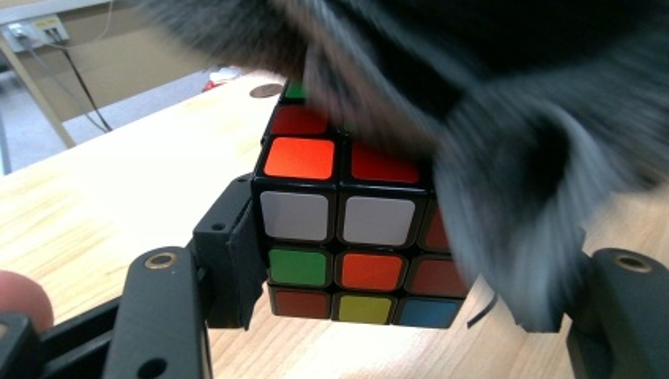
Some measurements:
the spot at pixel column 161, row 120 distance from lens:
43.9 cm
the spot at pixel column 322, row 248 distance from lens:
9.1 cm
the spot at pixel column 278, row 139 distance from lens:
9.1 cm
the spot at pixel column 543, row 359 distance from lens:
17.0 cm
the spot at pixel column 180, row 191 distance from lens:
31.5 cm
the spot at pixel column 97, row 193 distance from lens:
32.7 cm
